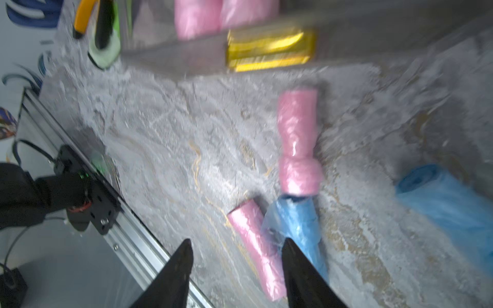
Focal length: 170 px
### From the wrist camera view, is the pink roll at pixel x=255, y=245 on the gripper's left side?
no

### Tell me the sideways offset of the blue roll at pixel x=296, y=223 relative to the end effector. In cm, please.
5.8 centimeters to the right

### how far is the pink roll at pixel x=255, y=245 in front of gripper along the direction its pointing
In cm, please.
7.3 centimeters

### If the end effector travels 5 centimeters straight along where it's pointed, does it stop short of the blue roll at pixel x=296, y=223?
yes

